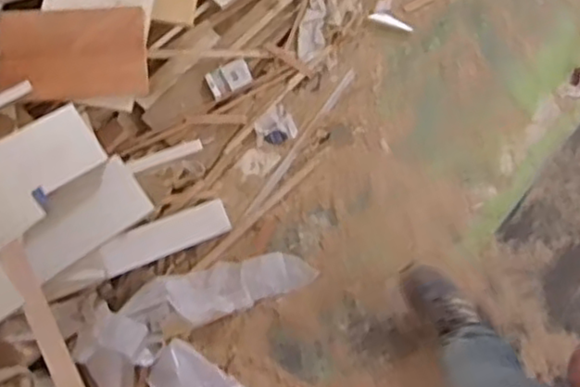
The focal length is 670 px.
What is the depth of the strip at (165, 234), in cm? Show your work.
Endpoints: (102, 261), (226, 213)
Actual span ≈ 28.8 cm
Span in pixels = √((226 − 102)² + (261 − 213)²) = 133 px
Depth = focal length × actual span ÷ span in pixels = 670 × 28.8 ÷ 133 = 145.1 cm
